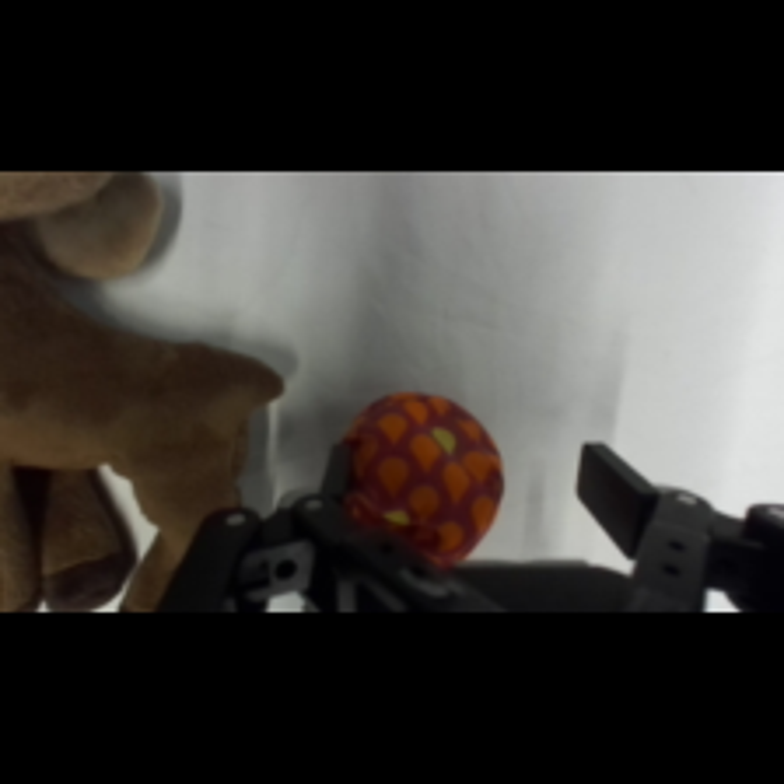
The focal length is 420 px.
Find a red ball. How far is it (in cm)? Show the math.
Position in the image: (425, 470)
Endpoints: (352, 433), (494, 510)
Size in pixels = sqrt((494 - 352)^2 + (510 - 433)^2) = 162 px
True size: about 5.4 cm
Distance = focal length * true size / size in pixels = 420 * 5.4 / 162 = 14.0 cm
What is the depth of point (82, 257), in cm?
14.8
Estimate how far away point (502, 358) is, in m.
0.19
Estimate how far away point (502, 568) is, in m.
0.08
